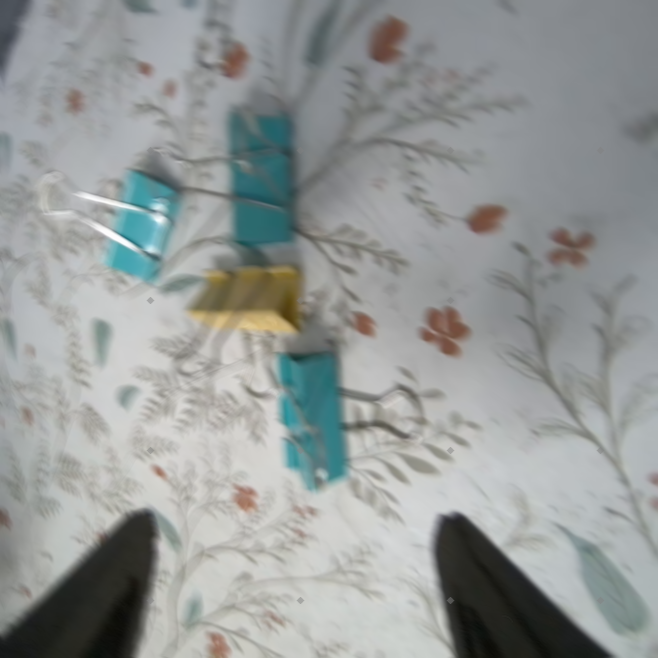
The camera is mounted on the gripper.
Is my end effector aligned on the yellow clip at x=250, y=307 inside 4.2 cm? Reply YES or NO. YES.
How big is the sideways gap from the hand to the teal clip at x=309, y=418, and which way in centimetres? Right: 0.3 cm.
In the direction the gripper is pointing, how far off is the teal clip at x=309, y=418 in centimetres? 5.7 cm.
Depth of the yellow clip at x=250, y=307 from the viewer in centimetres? 15.8 cm.
